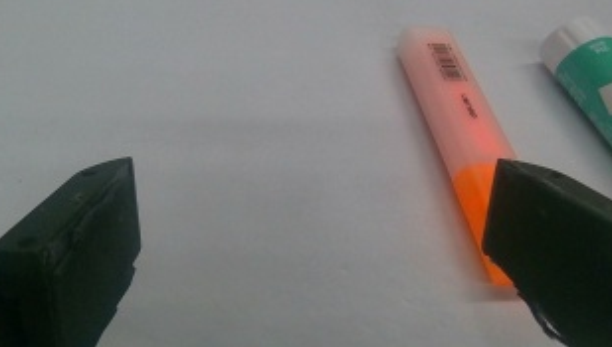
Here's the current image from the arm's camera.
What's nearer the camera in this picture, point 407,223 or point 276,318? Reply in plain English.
Of point 407,223 and point 276,318, nearest the camera position is point 276,318.
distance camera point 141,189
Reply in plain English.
Point 141,189 appears at a camera distance of 147 millimeters.
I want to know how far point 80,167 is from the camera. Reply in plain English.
The image puts point 80,167 at a depth of 148 millimeters.
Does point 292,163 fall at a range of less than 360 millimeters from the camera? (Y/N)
Y.
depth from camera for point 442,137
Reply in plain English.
Measured from the camera, point 442,137 is 169 millimeters away.
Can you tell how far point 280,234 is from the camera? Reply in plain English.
Point 280,234 has a depth from the camera of 145 millimeters.
